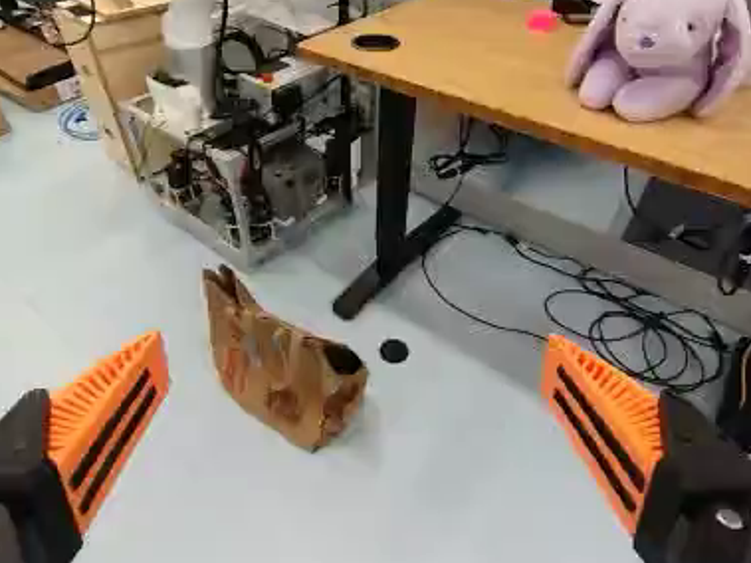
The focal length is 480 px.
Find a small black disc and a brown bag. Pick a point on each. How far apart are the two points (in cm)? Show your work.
Small black disc: pixel (393, 351), depth ≈ 119.6 cm
Brown bag: pixel (284, 373), depth ≈ 93.6 cm
Offset in the image plane ≈ 23.4 cm
Depth offset = 119.6 − 93.6 = 26.0 cm
Total distance = √(offset in the image plane² + depth offset²) = √(23.4² + 26.0²) = 35.0 cm
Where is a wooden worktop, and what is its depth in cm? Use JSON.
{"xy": [482, 58], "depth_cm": 80.5}
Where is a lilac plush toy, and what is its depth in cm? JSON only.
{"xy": [666, 40], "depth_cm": 55.4}
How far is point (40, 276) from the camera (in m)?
1.37
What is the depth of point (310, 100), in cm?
128.0
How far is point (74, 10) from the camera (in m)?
1.40
